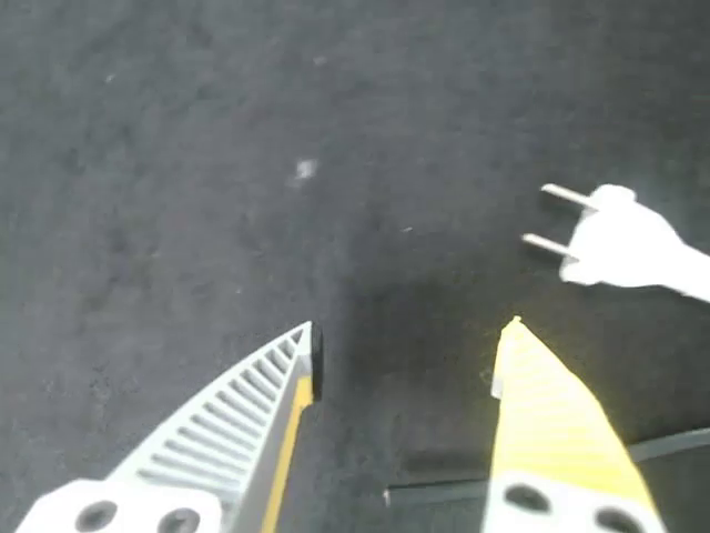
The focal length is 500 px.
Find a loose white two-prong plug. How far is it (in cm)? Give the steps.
Pixel: (618, 240)
Edge pixels: (613, 285), (627, 188)
Size in the image = √((627 − 613)² + (285 − 188)²) = 98 px
Actual size ≈ 2.3 cm
Depth = focal length × actual size / size in the image = 500 × 2.3 / 98 = 11.7 cm
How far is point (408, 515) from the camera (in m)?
0.141
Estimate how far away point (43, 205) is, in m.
0.141
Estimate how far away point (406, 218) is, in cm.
13.3
